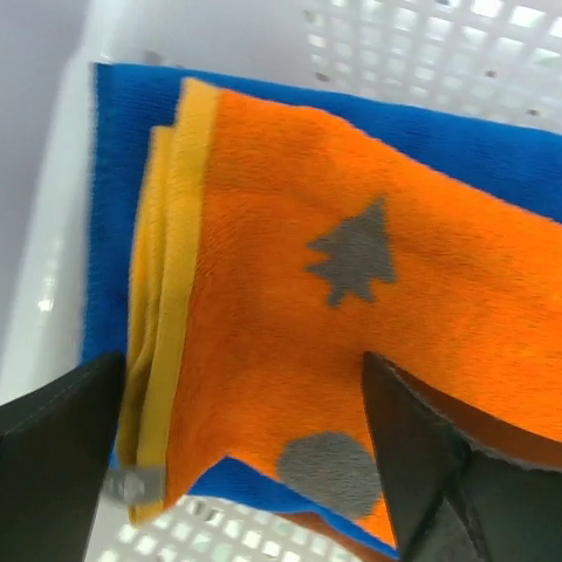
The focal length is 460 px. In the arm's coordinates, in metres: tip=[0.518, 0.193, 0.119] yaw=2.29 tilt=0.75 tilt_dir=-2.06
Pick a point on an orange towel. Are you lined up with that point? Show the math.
Orange towel: pixel (305, 246)
Spot straight below the gripper: (251, 352)
Offset right in the image ~ 0.018 m
Offset up in the image ~ 0.037 m
Image right, in the arm's axes = (cos(yaw), sin(yaw)) = (cos(2.29), sin(2.29)) = (-0.659, 0.752)
Image up, in the arm's axes = (-sin(yaw), cos(yaw)) = (-0.752, -0.659)
Move = offset right * image right + offset up * image up = 0.018 * (-0.659, 0.752) + 0.037 * (-0.752, -0.659) = (-0.040, -0.011) m
Target = tip + move = (0.518, 0.193) + (-0.040, -0.011) = (0.478, 0.182) m
Length of the move = sqrt((-0.040)**2 + (-0.011)**2) = 0.041 m
Lined up (within 0.02 m)? 0.041 >= 0.02, so no
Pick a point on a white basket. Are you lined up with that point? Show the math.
White basket: pixel (532, 63)
Spot straight below the gripper: (251, 352)
Offset right in the image ~ 0.081 m
Offset up in the image ~ 0.091 m
Image right, in the arm's axes = (cos(yaw), sin(yaw)) = (cos(2.29), sin(2.29)) = (-0.659, 0.752)
Image up, in the arm's axes = (-sin(yaw), cos(yaw)) = (-0.752, -0.659)
Move = offset right * image right + offset up * image up = 0.081 * (-0.659, 0.752) + 0.091 * (-0.752, -0.659) = (-0.122, 0.001) m
Target = tip + move = (0.518, 0.193) + (-0.122, 0.001) = (0.396, 0.194) m
Length of the move = sqrt((-0.122)**2 + 0.001**2) = 0.122 m
Lined up (within 0.02 m)? 0.122 >= 0.02, so no
